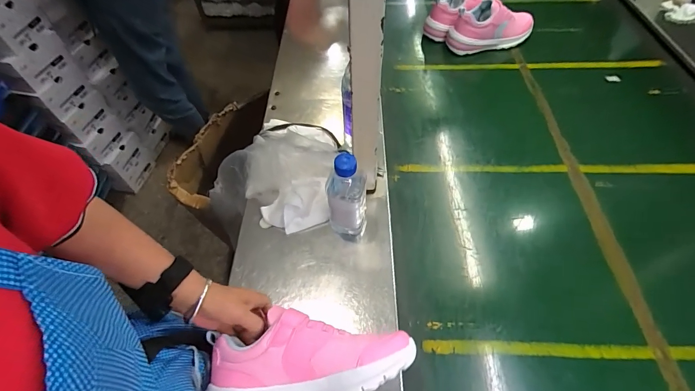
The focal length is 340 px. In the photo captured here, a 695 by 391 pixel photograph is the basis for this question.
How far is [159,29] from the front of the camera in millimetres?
1129

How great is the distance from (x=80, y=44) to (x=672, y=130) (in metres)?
1.806

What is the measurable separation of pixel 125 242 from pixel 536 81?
968 mm

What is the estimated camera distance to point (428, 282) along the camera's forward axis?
1.877ft

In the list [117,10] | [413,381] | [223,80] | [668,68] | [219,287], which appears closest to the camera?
[219,287]

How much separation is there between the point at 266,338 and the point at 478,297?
0.341m

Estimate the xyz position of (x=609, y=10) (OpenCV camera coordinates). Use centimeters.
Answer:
(79.7, -56.3, 104.5)

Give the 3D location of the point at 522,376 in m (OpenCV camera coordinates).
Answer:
(0.246, 0.254, 0.481)

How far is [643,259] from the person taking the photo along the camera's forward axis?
0.858m

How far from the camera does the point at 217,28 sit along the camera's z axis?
2.215m

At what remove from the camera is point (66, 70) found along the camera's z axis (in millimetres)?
1153

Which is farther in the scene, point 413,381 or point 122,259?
point 413,381

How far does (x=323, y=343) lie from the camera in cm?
40.2

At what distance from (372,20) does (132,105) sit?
1.466 m

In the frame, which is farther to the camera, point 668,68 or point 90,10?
point 90,10

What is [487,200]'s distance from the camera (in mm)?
644

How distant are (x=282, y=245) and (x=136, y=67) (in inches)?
39.40

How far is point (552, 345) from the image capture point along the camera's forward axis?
0.503 meters

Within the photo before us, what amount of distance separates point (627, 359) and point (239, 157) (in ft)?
2.444

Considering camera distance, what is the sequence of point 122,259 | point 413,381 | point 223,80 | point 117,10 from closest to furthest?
point 122,259 → point 413,381 → point 117,10 → point 223,80

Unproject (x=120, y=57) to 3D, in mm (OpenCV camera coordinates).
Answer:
(-786, -479, 1190)

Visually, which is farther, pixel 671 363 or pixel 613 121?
pixel 613 121

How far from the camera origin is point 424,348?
508 mm
